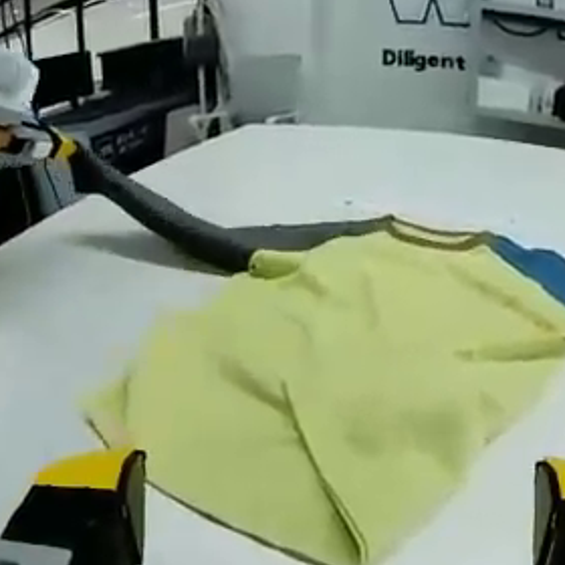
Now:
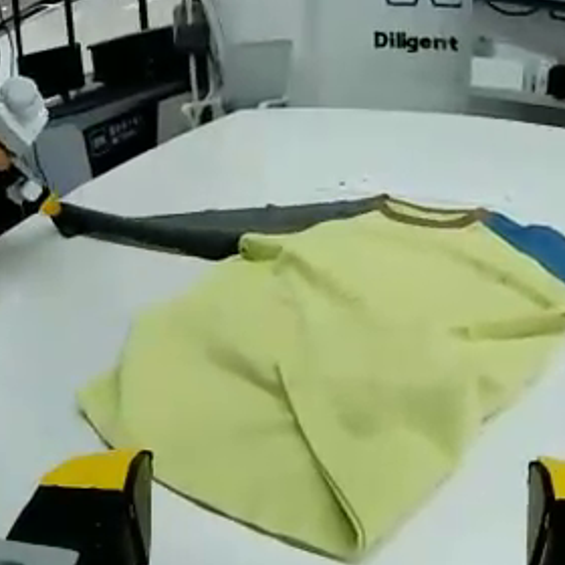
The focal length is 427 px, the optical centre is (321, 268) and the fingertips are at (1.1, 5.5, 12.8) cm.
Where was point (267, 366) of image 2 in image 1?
[273, 382]
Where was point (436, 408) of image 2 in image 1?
[440, 428]
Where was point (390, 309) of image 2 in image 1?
[396, 330]
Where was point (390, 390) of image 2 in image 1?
[394, 409]
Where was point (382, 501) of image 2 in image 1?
[385, 517]
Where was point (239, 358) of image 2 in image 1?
[245, 373]
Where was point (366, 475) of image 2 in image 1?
[369, 491]
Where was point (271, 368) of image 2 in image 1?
[277, 384]
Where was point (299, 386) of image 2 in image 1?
[305, 403]
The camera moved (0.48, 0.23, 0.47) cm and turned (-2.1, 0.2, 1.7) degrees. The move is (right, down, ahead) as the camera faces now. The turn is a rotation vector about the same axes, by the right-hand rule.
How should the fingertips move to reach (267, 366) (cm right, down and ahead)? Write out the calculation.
In image 1: (273, 382)
Lens distortion: small
Corrected for the turn = (273, 382) rotated by (2.1, -0.2, -1.7) degrees = (275, 367)
Disparity in x = 275 − 267 = 8 px, too small to triangulate
Estimated depth ≈ 27.8 cm
Right of the camera = (x − centre x) × depth / focal length = (267 − 321) × 27.8 / 427 = -3.5 cm
Down from the camera = (y − centre y) × depth / focal length = (366 − 268) × 27.8 / 427 = 6.4 cm
From the fingertips = (right, down, depth) − fingertips = (-3.5, 6.4, 27.8) − (1.1, 5.5, 12.8) = (-4.6, 0.9, 15.0) cm
Would closing now pinch that exact spot? no
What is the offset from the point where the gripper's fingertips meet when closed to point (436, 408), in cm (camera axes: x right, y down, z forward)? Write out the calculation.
In image 1: (440, 428)
Lens distortion: too large to triangulate
Estimated depth ≈ 23.4 cm
Right of the camera ≈ 6.7 cm
Down from the camera ≈ 8.2 cm
From the fingertips = (right, down, depth) − fingertips = (6.7, 8.2, 23.4) − (1.1, 5.5, 12.8) = (5.6, 2.7, 10.6) cm
Would closing now pinch that exact spot? no
